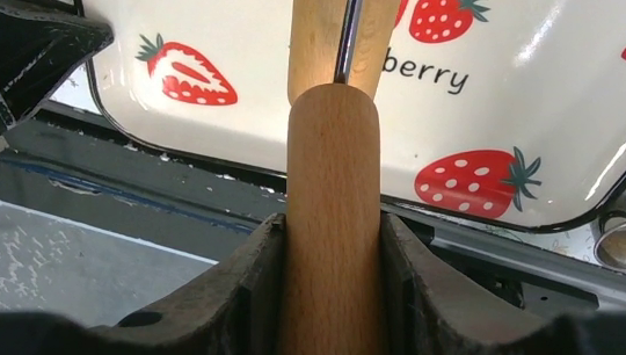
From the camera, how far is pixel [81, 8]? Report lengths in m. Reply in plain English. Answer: About 0.290m.
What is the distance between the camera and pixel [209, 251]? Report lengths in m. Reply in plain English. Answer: Looks like 0.472m.
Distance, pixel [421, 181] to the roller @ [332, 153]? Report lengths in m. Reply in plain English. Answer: 0.240m or so.
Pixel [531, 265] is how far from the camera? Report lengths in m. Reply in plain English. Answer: I'd say 0.412m.
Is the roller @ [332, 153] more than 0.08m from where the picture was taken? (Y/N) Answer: Y
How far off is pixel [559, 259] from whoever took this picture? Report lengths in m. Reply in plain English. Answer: About 0.407m from the camera.
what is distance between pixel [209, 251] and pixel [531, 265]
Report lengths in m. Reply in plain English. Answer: My estimate is 0.284m.
